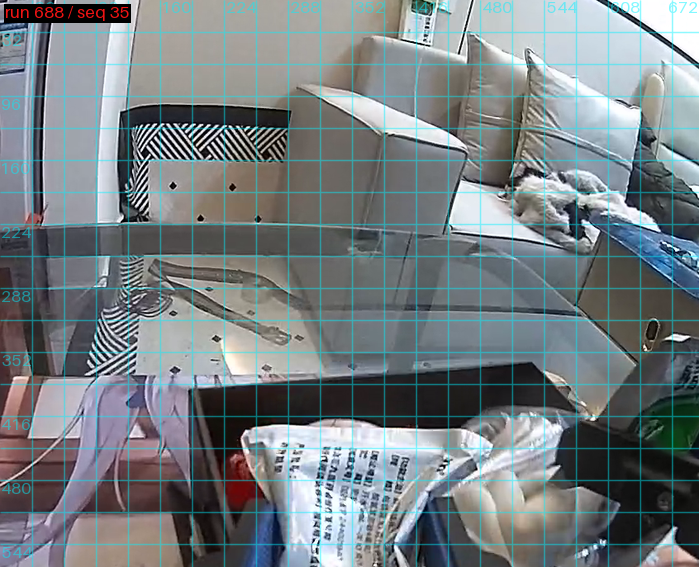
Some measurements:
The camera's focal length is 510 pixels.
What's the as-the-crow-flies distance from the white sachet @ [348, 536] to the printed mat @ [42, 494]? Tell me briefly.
18.3cm or so.
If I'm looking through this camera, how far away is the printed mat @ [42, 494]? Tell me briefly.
The printed mat @ [42, 494] sits about 20.0cm away.
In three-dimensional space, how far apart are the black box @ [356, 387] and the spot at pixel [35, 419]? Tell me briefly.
18.7cm or so.
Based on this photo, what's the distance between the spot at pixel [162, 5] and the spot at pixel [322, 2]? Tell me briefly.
I'd say 48.1cm.
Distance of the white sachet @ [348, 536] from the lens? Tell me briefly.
Looks like 10.6cm.
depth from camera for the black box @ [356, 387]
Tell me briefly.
It's about 21.5cm away.
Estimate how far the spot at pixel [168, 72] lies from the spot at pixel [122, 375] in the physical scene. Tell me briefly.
I'd say 137.8cm.
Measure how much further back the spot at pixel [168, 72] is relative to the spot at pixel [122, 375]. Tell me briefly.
by 110.4cm
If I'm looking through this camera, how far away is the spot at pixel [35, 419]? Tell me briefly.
24.2cm.
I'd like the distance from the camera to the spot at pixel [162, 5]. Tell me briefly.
Close to 128.6cm.
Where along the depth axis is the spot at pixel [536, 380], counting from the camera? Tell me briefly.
24.9cm.
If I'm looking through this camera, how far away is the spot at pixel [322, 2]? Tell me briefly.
The camera is 142.1cm from the spot at pixel [322, 2].
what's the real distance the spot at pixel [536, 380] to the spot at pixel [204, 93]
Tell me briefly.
I get 148.0cm.
